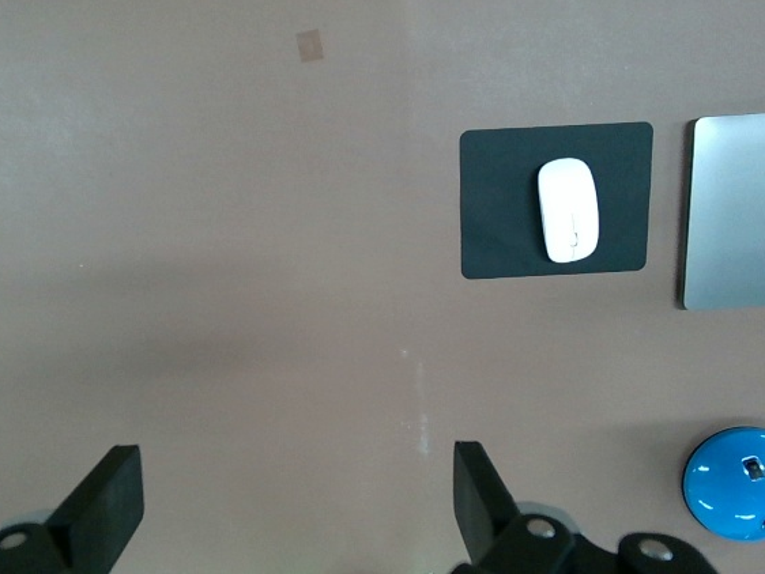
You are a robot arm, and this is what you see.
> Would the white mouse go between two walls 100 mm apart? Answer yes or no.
Yes
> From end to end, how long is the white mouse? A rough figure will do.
~110 mm
